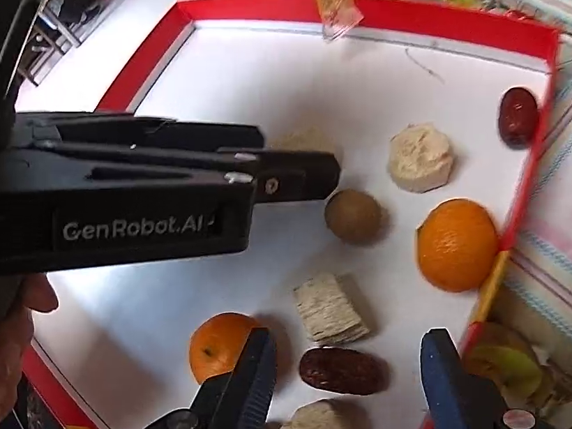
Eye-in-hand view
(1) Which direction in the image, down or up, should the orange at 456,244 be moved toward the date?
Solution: Down
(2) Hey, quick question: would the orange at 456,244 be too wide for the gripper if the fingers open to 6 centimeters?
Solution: No
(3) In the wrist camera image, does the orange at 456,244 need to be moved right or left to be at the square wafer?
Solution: Left
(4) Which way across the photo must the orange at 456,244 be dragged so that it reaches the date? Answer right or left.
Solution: Left
